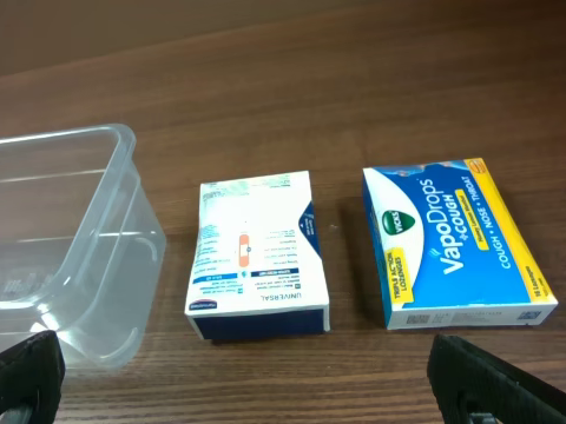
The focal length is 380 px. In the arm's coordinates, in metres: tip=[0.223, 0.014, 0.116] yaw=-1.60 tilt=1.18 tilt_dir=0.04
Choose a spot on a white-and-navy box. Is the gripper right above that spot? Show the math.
White-and-navy box: pixel (258, 254)
Spot straight below the gripper: below the picture
Error right in the picture ≈ -0.015 m
Error up in the picture ≈ 0.096 m
Picture right, in the arm's axes = (cos(yaw), sin(yaw)) = (cos(-1.60), sin(-1.60)) = (-0.029, -1.000)
Picture up, in the arm's axes = (-sin(yaw), cos(yaw)) = (1.000, -0.029)
Move = error right · picture right + error up · picture up = -0.015 · (-0.029, -1.000) + 0.096 · (1.000, -0.029) = (0.096, 0.012) m
Goal = tip + move = (0.223, 0.014) + (0.096, 0.012) = (0.319, 0.026) m
Distance to move = √(0.096² + 0.012²) = 0.097 m
Lined up (within 0.02 m)? 0.097 ≥ 0.02, so no
